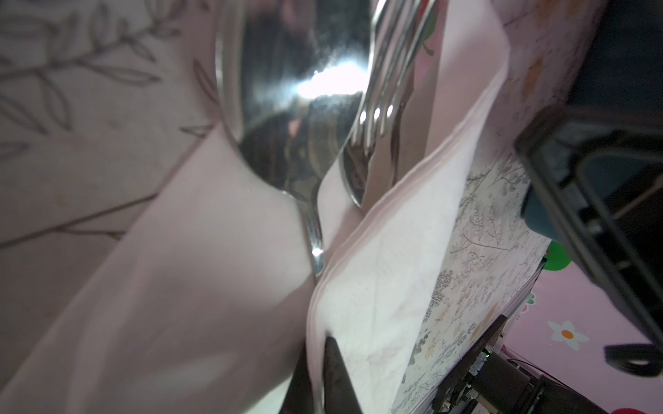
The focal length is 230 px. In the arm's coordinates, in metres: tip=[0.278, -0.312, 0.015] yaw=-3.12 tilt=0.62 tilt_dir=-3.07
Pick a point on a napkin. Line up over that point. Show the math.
Napkin: at (180, 331)
Going straight down, the gripper lands at: (312, 341)
Error right in the image: about -0.041 m
Error up in the image: about 0.035 m
Image right, in the arm's axes = (cos(yaw), sin(yaw)) = (cos(-3.12), sin(-3.12)) = (-1.000, -0.022)
Image up, in the arm's axes = (-sin(yaw), cos(yaw)) = (0.022, -1.000)
Move = error right * image right + error up * image up = -0.041 * (-1.000, -0.022) + 0.035 * (0.022, -1.000) = (0.042, -0.034) m
Target = tip + move = (0.278, -0.312) + (0.042, -0.034) = (0.320, -0.346) m
Distance to move = sqrt(0.042^2 + (-0.034)^2) = 0.054 m
Already lined up (within 0.02 m)? 0.054 >= 0.02, so no
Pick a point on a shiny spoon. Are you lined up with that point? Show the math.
Shiny spoon: at (293, 48)
Going straight down, the gripper lands at: (312, 341)
Error right in the image: about -0.007 m
Error up in the image: about 0.095 m
Image right, in the arm's axes = (cos(yaw), sin(yaw)) = (cos(-3.12), sin(-3.12)) = (-1.000, -0.022)
Image up, in the arm's axes = (-sin(yaw), cos(yaw)) = (0.022, -1.000)
Move = error right * image right + error up * image up = -0.007 * (-1.000, -0.022) + 0.095 * (0.022, -1.000) = (0.009, -0.095) m
Target = tip + move = (0.278, -0.312) + (0.009, -0.095) = (0.287, -0.407) m
Distance to move = sqrt(0.009^2 + (-0.095)^2) = 0.095 m
Lined up (within 0.02 m)? 0.095 >= 0.02, so no
